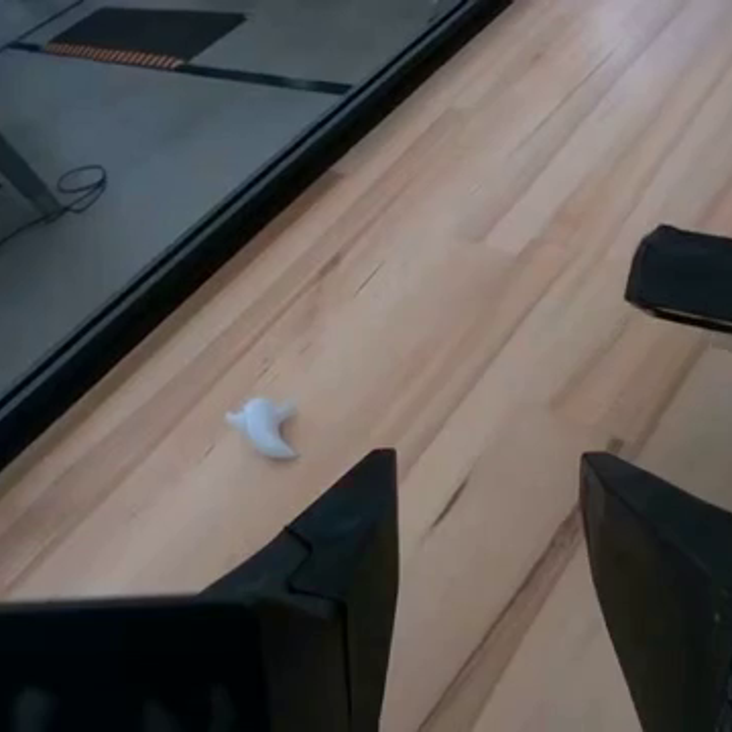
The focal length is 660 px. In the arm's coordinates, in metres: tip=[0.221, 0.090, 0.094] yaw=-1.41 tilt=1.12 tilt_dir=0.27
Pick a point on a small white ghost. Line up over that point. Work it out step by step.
Small white ghost: pixel (259, 417)
Going straight down, the gripper lands at: (576, 692)
Error right in the image ≈ -0.118 m
Error up in the image ≈ 0.116 m
Image right, in the arm's axes = (cos(yaw), sin(yaw)) = (cos(-1.41), sin(-1.41)) = (0.160, -0.987)
Image up, in the arm's axes = (-sin(yaw), cos(yaw)) = (0.987, 0.160)
Move = error right * image right + error up * image up = -0.118 * (0.160, -0.987) + 0.116 * (0.987, 0.160) = (0.096, 0.135) m
Target = tip + move = (0.221, 0.090) + (0.096, 0.135) = (0.317, 0.225) m
Distance to move = sqrt(0.096^2 + 0.135^2) = 0.166 m
Lined up to begin with (within 0.02 m)? 0.166 >= 0.02, so no
